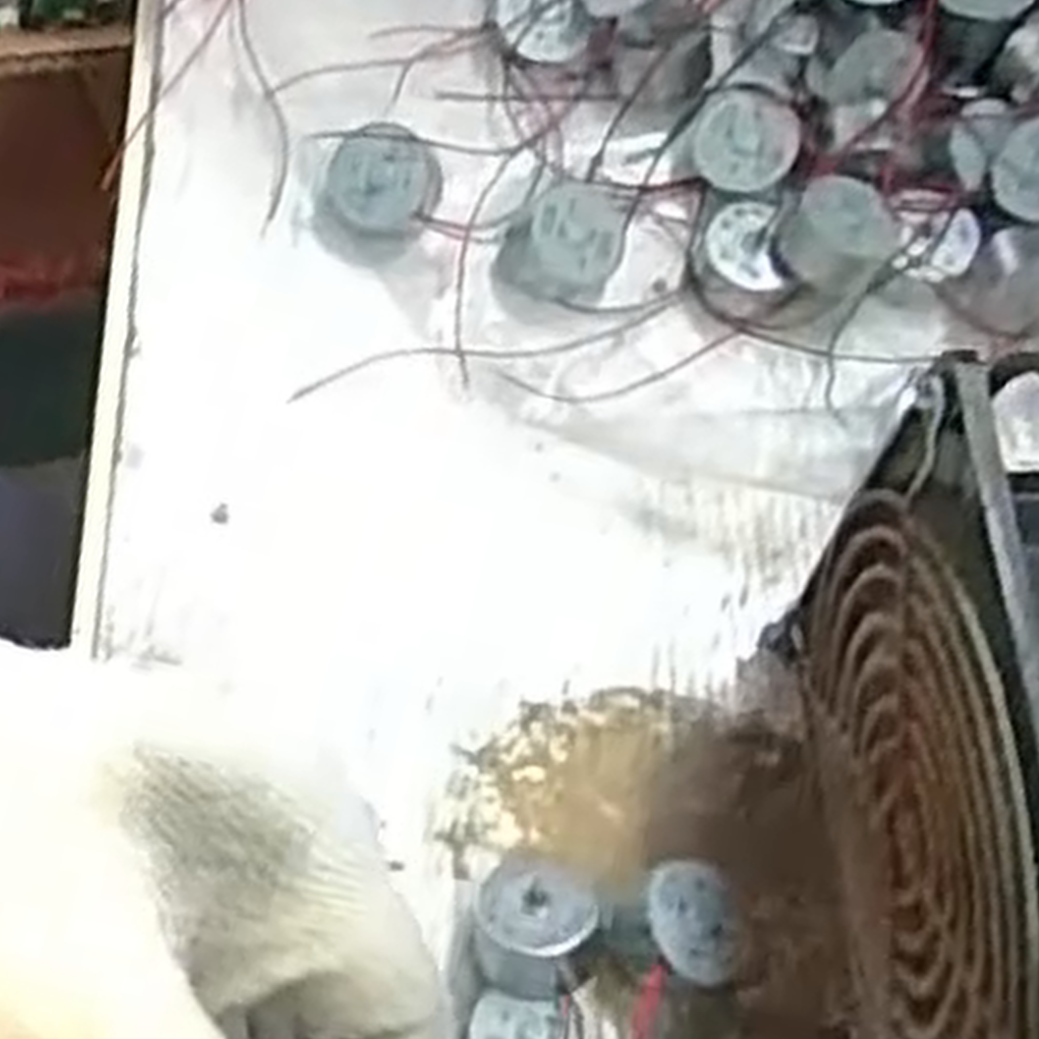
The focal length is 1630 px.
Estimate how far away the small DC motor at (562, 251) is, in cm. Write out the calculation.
Edge pixels: (499, 243), (626, 243)
True size ≈ 2.9 cm
Size in pixels = 626 - 499 = 127 px
Depth = focal length * true size / size in pixels = 1630 * 2.9 / 127 = 37.2 cm
